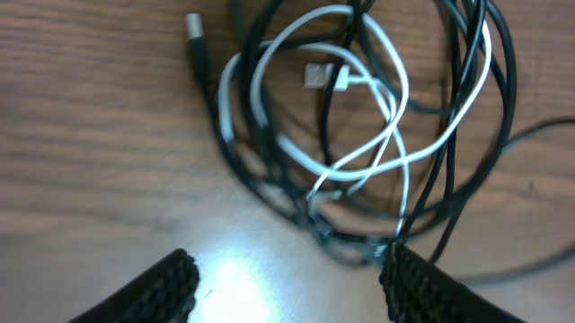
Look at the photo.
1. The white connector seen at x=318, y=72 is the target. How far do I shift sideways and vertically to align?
17 mm to the right / 45 mm up.
